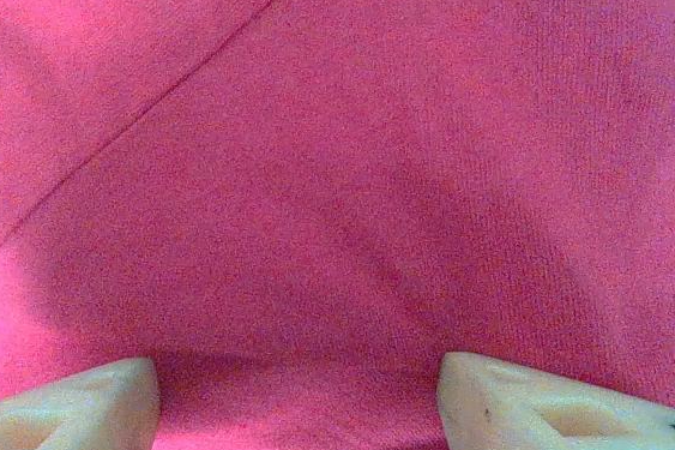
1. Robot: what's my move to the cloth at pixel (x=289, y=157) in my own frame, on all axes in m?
left by 0.002 meters; up by 0.042 meters; forward by 0.013 meters
